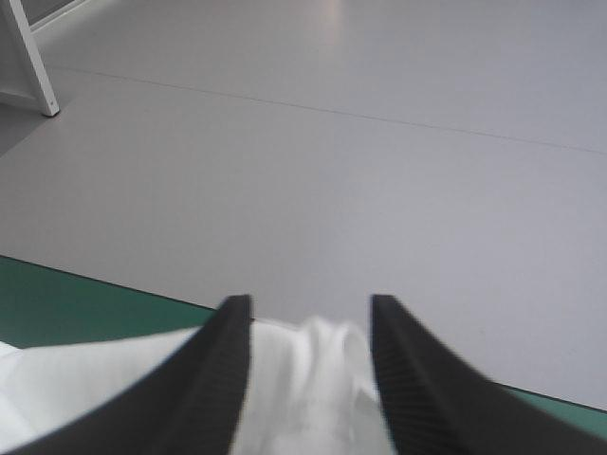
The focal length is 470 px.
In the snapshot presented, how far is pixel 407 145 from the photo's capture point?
22.78 inches

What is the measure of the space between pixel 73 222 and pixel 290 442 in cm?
30.7

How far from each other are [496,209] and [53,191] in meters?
0.471

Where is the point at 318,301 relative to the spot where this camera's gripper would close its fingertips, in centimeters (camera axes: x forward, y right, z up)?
(28.4, 1.2, -5.2)

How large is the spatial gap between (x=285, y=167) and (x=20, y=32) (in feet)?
1.149

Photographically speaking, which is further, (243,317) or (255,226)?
(255,226)

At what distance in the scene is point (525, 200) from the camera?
1.660 feet

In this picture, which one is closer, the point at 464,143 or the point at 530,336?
the point at 530,336

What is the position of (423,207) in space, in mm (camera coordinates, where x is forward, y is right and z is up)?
(497, 128, -2)

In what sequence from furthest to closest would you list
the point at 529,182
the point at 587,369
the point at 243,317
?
the point at 529,182
the point at 587,369
the point at 243,317

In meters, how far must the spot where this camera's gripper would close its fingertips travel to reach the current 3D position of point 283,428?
0.229

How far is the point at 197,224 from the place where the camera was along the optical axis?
473 millimetres

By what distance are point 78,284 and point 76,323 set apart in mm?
43

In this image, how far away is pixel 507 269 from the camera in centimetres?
43.8

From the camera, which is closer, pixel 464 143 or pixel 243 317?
pixel 243 317

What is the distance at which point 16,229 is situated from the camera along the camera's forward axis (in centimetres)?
46.3

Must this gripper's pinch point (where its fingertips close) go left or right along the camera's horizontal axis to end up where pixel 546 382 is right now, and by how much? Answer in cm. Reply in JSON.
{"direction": "right", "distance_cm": 18.3}

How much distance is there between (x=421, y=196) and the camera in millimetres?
508

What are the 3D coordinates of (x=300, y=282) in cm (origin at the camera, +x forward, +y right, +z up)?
(42.2, -0.2, -7.0)

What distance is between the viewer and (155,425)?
66 mm

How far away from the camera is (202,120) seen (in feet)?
2.011

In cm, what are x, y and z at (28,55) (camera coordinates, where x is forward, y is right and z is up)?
(57.0, -33.0, 18.1)

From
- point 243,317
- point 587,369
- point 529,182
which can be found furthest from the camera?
point 529,182

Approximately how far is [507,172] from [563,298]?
172 mm

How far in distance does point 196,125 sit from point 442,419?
0.575 m

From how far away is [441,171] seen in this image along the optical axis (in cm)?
54.1

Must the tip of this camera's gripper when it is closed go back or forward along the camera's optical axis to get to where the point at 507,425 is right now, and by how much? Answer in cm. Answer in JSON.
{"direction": "back", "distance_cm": 5.7}
